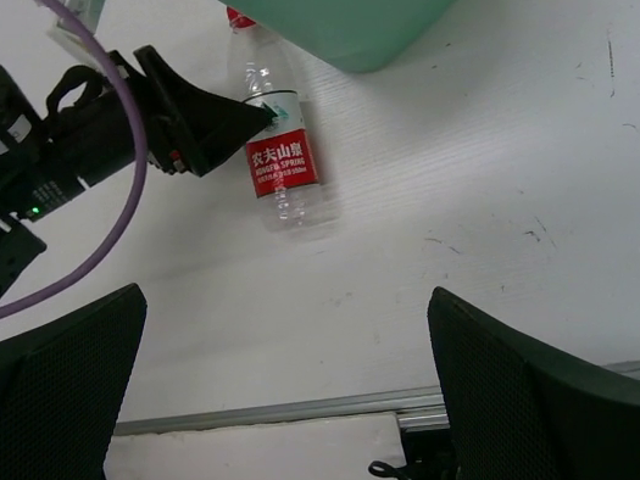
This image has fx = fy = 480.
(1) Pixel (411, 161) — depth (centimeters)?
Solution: 45.8cm
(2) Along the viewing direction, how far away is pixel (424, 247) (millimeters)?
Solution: 464mm
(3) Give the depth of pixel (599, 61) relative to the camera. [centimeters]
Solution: 40.0cm
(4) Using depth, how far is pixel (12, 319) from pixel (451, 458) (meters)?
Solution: 0.601m
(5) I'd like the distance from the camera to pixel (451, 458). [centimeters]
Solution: 47.6cm
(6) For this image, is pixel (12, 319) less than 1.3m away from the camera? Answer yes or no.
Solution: Yes
